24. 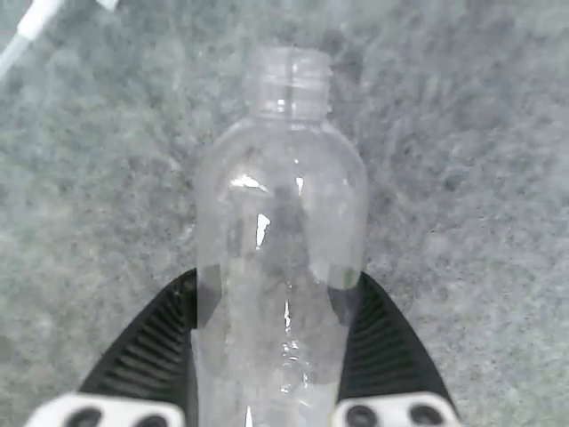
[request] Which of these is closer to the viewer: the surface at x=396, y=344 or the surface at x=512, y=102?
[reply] the surface at x=396, y=344
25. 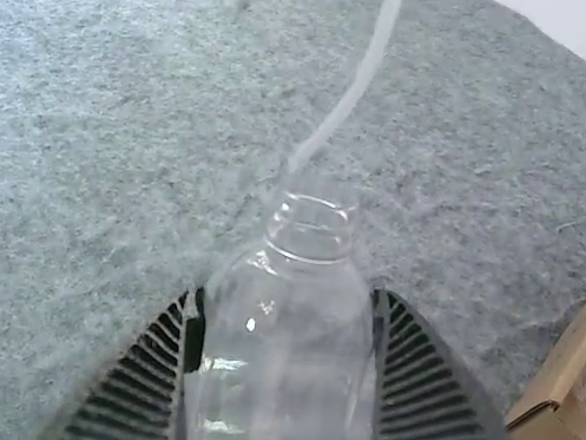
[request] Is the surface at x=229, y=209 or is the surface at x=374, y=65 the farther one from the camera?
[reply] the surface at x=374, y=65
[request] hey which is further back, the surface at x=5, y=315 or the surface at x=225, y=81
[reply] the surface at x=225, y=81
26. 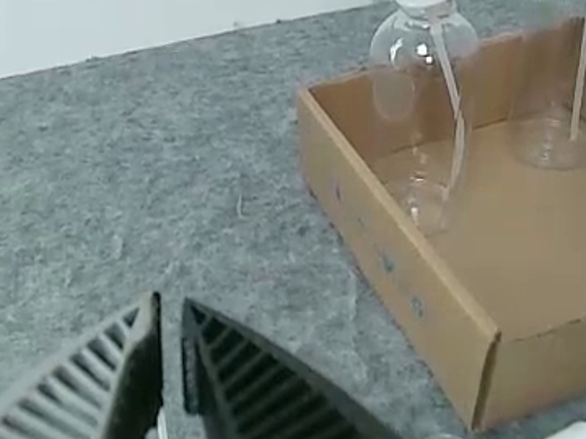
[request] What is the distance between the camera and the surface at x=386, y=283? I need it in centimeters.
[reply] 29.4 cm
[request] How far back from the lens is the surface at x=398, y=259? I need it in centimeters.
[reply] 27.6 cm
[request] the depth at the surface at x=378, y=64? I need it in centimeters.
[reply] 28.7 cm
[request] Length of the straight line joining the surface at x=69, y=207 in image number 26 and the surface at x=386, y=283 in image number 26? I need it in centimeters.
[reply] 16.3 cm
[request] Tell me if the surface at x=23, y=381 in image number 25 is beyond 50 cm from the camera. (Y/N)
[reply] N
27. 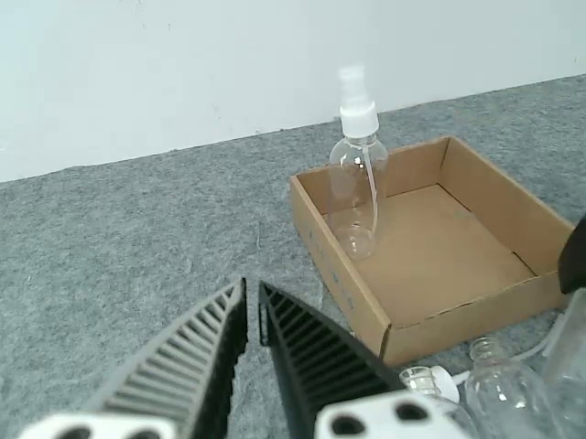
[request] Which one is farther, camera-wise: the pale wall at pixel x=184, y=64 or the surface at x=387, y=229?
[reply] the pale wall at pixel x=184, y=64
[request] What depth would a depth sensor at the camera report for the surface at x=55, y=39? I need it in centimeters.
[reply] 34.5 cm
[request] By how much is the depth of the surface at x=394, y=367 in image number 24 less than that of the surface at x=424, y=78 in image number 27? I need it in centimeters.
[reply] 35.0 cm
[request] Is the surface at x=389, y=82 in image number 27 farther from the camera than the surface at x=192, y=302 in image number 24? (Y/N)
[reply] Y
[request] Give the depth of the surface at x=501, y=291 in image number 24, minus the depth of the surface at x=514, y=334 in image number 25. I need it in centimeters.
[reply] -12.7 cm
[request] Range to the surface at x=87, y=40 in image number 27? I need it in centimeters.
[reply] 35.0 cm
